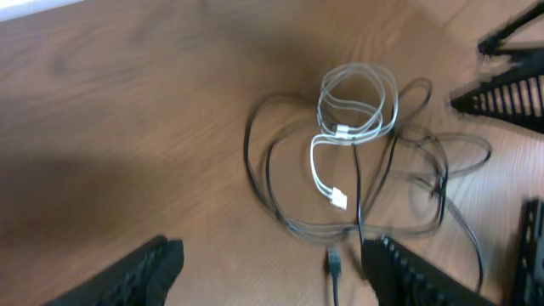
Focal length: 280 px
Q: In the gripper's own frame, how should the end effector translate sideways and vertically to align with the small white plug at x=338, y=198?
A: Right: 87 mm, down: 146 mm.
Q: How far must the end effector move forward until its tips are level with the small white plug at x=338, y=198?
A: 237 mm.
